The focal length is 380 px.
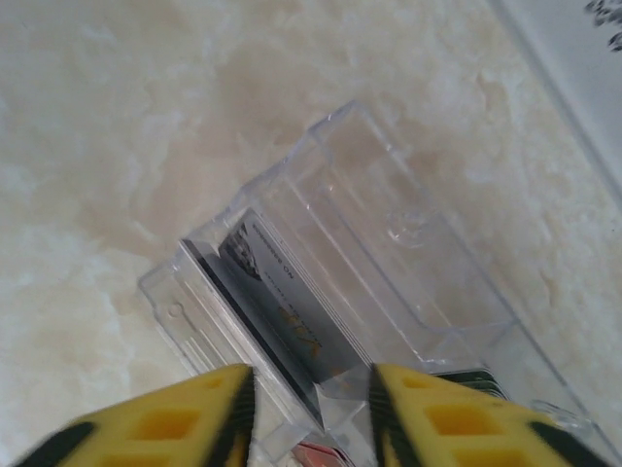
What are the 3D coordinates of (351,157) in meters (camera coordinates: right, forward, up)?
(0.026, 0.248, 0.052)

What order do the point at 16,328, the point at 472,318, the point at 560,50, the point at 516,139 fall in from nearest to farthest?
the point at 16,328 < the point at 472,318 < the point at 516,139 < the point at 560,50

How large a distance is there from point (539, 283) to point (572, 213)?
0.239 feet

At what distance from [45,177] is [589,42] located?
409 mm

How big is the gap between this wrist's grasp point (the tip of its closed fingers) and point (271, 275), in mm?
60

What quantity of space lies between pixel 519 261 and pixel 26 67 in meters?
0.325

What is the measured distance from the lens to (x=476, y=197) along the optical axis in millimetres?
273

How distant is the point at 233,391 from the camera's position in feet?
0.258

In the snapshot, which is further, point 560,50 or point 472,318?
point 560,50

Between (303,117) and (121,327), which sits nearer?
(121,327)

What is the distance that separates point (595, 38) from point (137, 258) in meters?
0.385

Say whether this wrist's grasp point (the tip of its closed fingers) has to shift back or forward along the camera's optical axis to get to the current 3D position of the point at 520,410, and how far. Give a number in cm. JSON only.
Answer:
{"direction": "back", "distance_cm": 2.7}

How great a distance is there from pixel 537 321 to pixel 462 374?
0.539 feet

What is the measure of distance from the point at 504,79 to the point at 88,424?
356mm

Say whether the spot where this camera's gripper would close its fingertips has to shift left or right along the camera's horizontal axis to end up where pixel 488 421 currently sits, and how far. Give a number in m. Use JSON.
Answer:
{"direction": "right", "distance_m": 0.030}

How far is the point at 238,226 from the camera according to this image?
0.486 feet

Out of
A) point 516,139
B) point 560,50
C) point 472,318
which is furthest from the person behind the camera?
point 560,50

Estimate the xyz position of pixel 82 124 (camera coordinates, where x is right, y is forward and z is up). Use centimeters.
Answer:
(-12.2, 20.1, 6.0)

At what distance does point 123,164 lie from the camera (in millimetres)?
203

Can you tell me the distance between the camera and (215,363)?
0.194 meters

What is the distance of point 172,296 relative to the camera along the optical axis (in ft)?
0.642

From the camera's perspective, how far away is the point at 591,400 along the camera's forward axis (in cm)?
26.3

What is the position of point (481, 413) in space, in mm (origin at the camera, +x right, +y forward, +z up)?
(31, 68, -32)

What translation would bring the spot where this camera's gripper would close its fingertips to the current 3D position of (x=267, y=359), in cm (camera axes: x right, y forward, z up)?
(-1.7, 5.4, -1.1)

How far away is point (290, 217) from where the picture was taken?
226mm

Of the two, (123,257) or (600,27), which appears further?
(600,27)

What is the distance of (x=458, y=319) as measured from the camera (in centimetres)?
24.5
